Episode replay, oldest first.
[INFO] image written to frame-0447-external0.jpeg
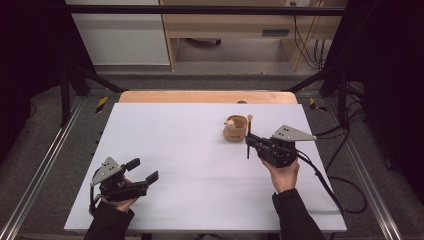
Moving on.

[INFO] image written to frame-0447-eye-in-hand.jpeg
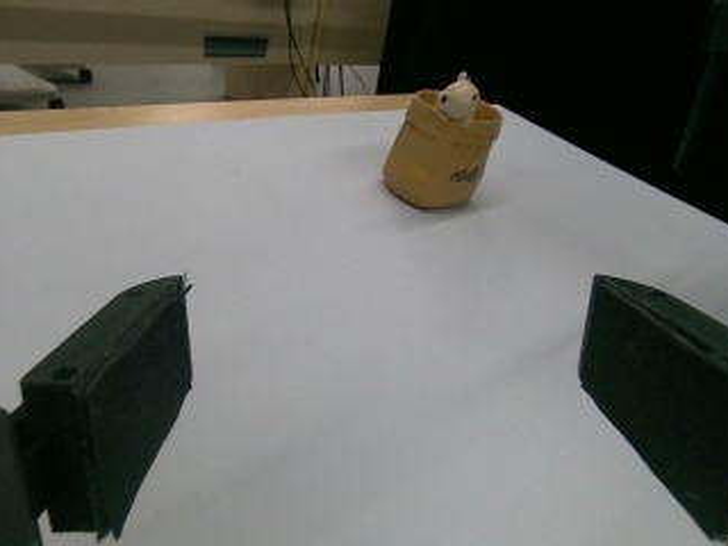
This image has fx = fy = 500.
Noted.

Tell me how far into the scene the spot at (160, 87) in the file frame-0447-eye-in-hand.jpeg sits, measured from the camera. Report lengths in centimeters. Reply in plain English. It's about 203.7 centimeters away.
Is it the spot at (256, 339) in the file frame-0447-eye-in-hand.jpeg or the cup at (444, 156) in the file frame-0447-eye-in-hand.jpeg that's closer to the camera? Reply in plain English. Pretty sure it's the spot at (256, 339) in the file frame-0447-eye-in-hand.jpeg.
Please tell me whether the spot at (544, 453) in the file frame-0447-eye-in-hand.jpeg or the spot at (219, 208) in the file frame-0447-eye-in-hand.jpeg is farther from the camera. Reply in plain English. The spot at (219, 208) in the file frame-0447-eye-in-hand.jpeg is deeper.
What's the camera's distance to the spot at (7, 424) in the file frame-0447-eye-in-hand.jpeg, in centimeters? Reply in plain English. It's about 5.8 centimeters away.
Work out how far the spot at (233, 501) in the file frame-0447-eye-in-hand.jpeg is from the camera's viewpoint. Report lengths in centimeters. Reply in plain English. Estimated at 18.6 centimeters.
